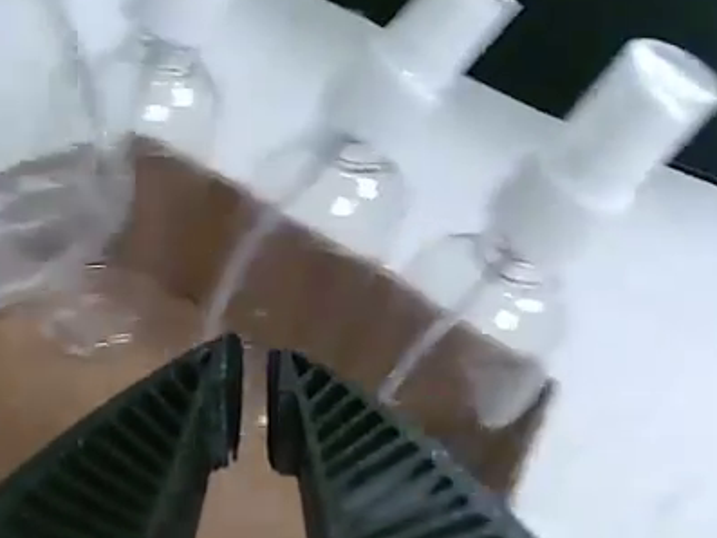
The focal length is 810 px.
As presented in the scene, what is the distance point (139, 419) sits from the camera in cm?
11.2

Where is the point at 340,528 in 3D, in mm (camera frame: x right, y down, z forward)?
(-2, 29, 93)

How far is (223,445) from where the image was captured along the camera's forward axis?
129 mm

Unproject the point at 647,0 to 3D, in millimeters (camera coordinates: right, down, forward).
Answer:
(211, -197, 610)

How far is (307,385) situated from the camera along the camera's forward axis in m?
0.13

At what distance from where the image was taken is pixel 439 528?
93mm

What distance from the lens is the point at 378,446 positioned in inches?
4.35

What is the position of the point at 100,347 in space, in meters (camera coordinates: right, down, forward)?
(-0.087, 0.027, 0.271)

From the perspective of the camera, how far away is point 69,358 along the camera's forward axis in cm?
26.4

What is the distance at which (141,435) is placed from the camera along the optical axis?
0.11 m

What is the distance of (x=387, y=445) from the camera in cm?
10.9

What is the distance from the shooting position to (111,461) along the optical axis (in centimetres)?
10.3

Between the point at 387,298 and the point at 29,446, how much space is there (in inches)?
4.51
